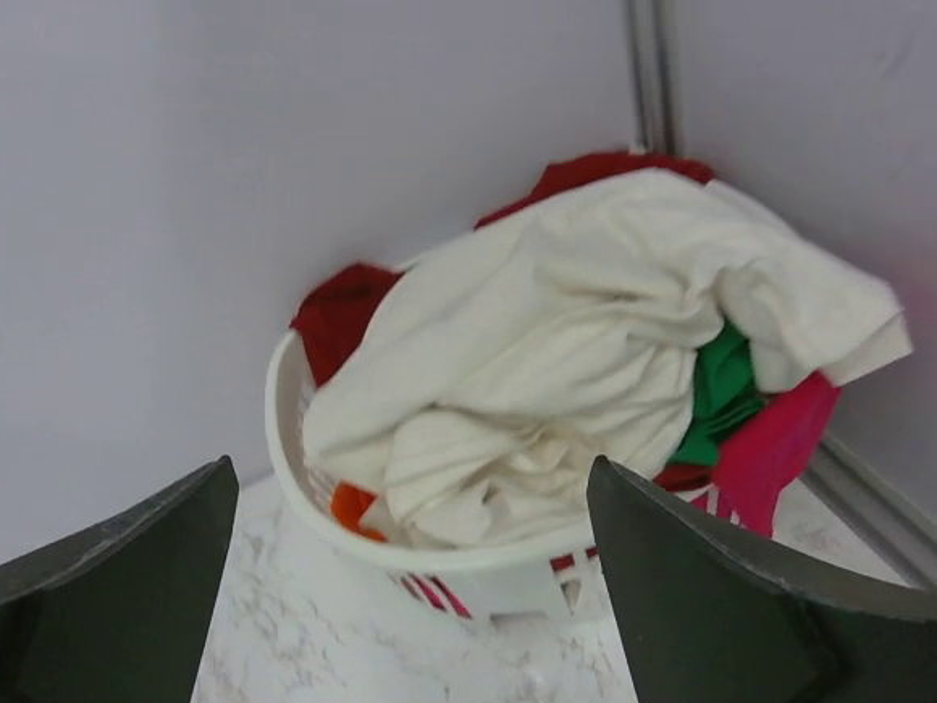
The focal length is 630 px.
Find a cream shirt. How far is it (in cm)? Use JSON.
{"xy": [582, 356], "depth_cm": 32.2}
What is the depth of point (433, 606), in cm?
51.0
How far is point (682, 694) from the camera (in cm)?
9.9
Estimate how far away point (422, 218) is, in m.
0.56
